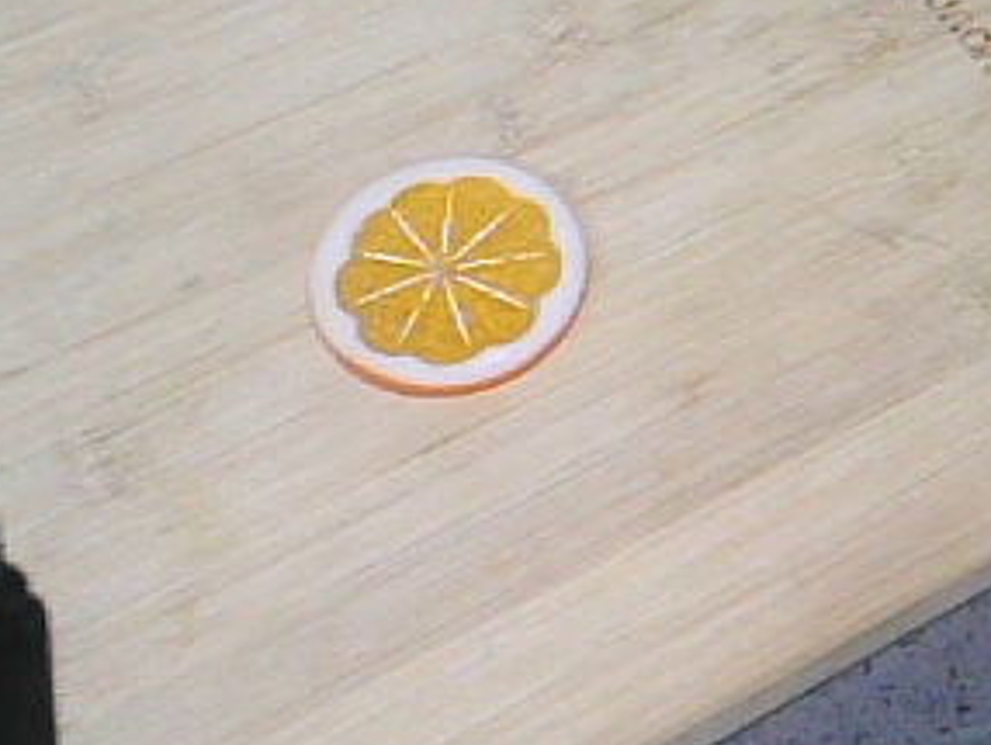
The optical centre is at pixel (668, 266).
With axes x right, y down, z forward, give the vector in millimetres that goes from the camera to the orange slice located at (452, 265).
(-45, 0, 351)
